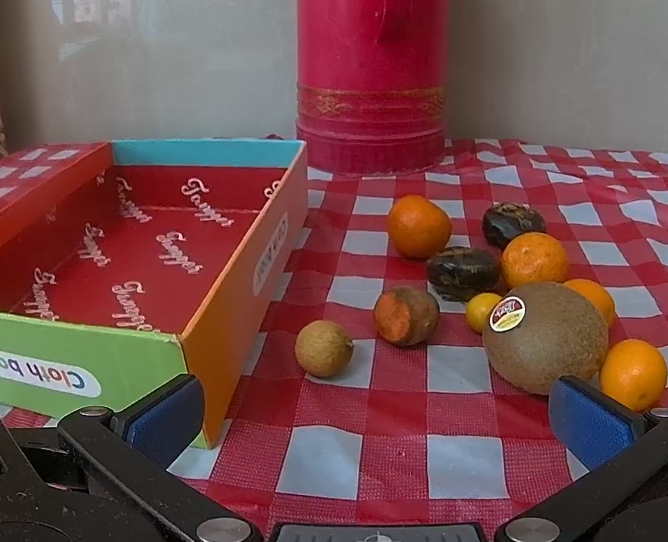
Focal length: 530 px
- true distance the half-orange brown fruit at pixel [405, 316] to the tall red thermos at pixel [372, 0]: 0.293 meters
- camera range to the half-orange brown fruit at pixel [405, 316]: 0.248 meters
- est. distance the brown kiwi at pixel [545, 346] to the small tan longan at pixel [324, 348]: 0.096 meters
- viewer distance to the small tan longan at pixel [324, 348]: 0.234 meters
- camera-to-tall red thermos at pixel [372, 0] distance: 0.401 meters
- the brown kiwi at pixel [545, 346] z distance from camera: 0.209 meters
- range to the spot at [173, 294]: 0.305 meters
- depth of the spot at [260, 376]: 0.247 meters
